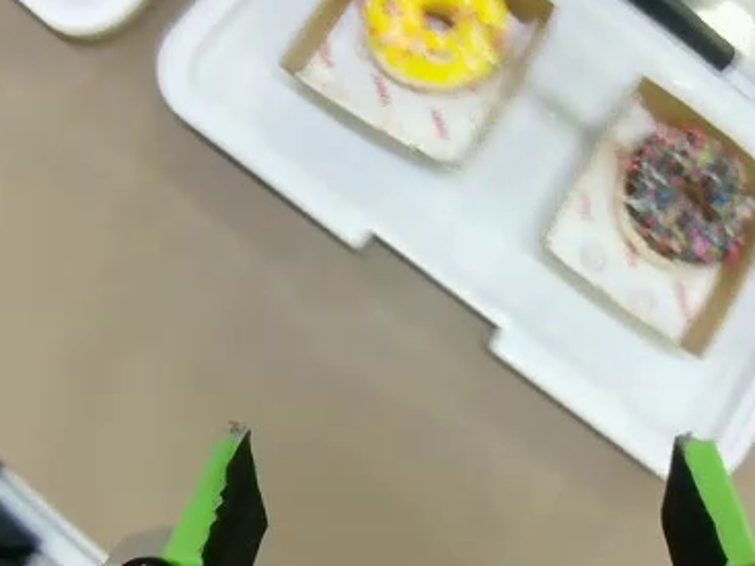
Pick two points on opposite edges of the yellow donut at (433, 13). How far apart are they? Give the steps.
Real size ≈ 9.3 cm
Edges: (365, 23), (507, 23)
Size in pixels = 507 - 365 = 142 px
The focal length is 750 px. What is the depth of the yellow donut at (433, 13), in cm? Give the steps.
Distance from the camera = focal length · real size / size in pixels = 750 · 9.3 / 142 = 49.1 cm
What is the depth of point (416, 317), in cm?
47.0
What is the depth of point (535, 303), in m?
0.473
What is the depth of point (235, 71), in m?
0.467
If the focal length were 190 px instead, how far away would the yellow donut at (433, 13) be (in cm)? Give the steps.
Distance from the camera = focal length · real size / size in pixels = 190 · 9.3 / 142 = 12.4 cm
